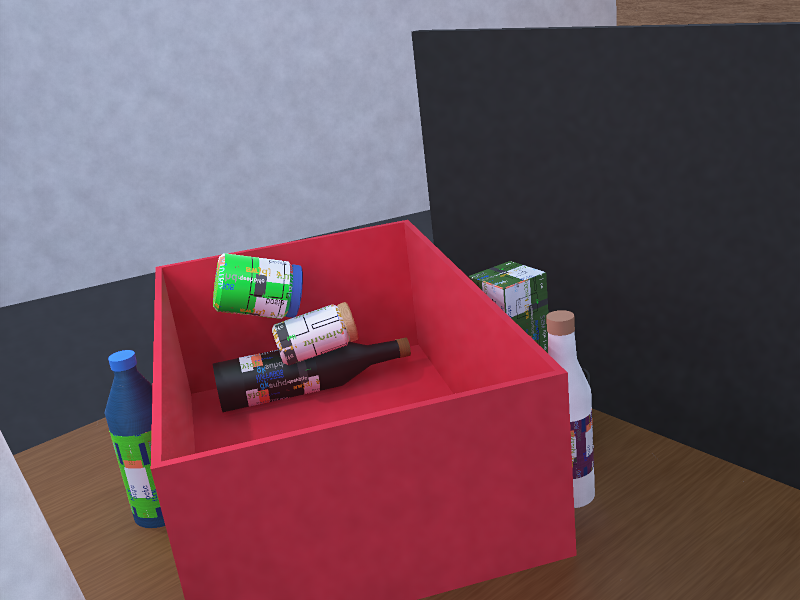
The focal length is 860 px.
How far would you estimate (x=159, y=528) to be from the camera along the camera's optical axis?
105.3 cm

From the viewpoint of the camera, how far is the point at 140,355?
131.74 inches

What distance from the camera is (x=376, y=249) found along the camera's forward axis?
1.376 m

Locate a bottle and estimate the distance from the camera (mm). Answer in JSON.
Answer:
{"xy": [133, 436], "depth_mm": 1007}

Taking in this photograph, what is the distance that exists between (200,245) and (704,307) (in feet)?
11.205

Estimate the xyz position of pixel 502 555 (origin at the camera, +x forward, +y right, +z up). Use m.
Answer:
(0.893, 0.107, -0.266)

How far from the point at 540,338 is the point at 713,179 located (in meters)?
0.336

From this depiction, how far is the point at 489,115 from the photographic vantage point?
1.484m

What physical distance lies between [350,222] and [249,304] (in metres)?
3.416

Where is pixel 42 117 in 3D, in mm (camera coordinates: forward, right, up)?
(3889, -1619, 827)

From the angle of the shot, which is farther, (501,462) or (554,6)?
(554,6)

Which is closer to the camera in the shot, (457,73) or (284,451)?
(284,451)

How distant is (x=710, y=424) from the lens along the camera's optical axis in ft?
4.359

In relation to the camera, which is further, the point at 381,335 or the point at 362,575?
the point at 381,335

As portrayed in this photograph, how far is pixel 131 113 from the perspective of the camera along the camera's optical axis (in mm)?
4026

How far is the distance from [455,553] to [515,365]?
0.217 meters

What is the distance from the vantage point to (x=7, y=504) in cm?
60.2

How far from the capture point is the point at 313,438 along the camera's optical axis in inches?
31.14
